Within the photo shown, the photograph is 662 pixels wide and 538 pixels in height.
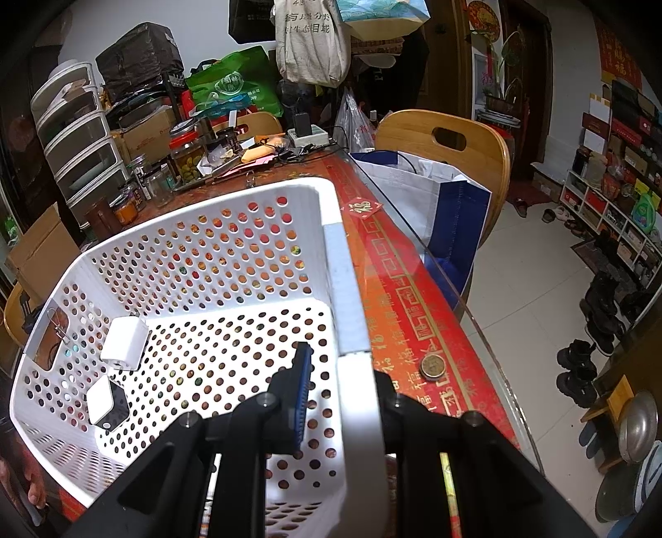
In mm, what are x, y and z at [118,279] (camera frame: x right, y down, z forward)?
(-241, -6, 218)

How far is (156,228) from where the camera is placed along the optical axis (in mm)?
190

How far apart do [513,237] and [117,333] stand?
2.043m

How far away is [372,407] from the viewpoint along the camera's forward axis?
68 millimetres

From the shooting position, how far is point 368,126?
745 mm

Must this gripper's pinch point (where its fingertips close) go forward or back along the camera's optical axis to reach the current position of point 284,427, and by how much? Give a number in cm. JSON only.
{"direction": "back", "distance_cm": 5.9}

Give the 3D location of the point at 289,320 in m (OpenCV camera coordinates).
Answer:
(-0.037, 0.034, 0.239)

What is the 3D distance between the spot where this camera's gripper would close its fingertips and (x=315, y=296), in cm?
12.1

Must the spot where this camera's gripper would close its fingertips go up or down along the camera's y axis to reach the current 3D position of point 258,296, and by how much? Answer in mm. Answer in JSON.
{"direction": "up", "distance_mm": 24}

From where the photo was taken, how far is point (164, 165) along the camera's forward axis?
1.772 feet

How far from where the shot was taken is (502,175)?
36.2 centimetres

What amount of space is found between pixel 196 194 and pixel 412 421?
671mm

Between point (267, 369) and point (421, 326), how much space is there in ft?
0.476

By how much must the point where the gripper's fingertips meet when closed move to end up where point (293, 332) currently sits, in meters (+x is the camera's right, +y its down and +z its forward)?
(-0.033, 0.008, 0.101)

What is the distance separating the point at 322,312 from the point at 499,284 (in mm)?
1371

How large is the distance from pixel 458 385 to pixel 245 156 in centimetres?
65.1

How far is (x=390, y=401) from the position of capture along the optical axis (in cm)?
7.6

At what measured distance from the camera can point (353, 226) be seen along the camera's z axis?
1.153 feet

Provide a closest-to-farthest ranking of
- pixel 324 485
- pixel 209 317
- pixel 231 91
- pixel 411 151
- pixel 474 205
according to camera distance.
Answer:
pixel 324 485 → pixel 209 317 → pixel 474 205 → pixel 411 151 → pixel 231 91

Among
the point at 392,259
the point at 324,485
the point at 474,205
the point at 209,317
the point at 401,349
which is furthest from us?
the point at 474,205

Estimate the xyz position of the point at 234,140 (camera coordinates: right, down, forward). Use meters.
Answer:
(-0.292, -0.446, 0.658)

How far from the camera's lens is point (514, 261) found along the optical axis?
1.300 m

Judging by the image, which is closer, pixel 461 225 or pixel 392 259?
pixel 392 259

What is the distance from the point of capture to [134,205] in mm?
555

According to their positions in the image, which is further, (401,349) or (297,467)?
(401,349)

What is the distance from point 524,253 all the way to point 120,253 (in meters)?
1.925

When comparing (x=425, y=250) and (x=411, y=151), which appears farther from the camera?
(x=411, y=151)
